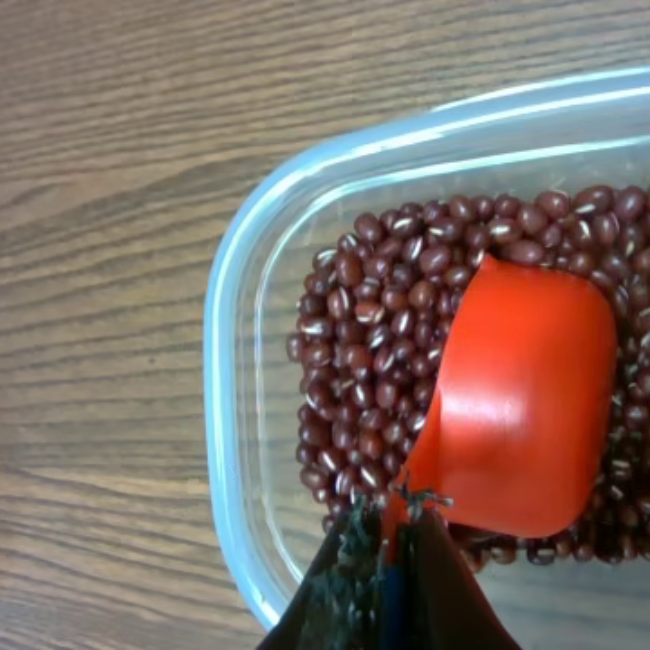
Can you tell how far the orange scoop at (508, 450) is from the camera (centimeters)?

11.1 cm

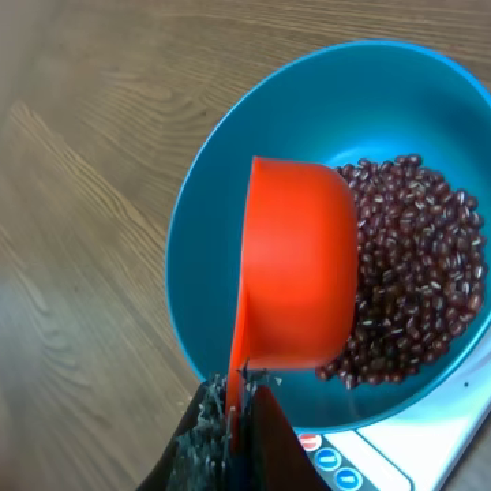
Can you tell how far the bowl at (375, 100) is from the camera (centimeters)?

21.5 cm

